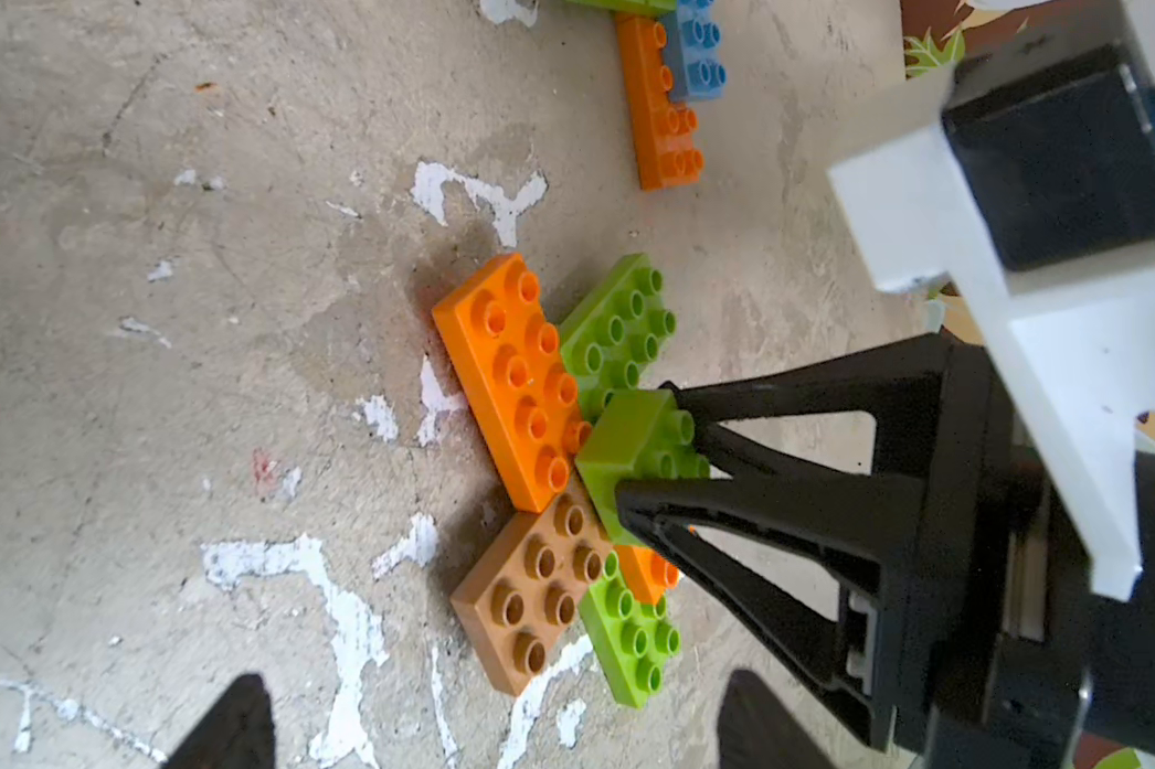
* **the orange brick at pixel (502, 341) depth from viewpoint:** 204 mm
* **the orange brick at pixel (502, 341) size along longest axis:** 65 mm
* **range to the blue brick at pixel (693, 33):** 299 mm
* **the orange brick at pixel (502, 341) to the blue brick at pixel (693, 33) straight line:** 165 mm
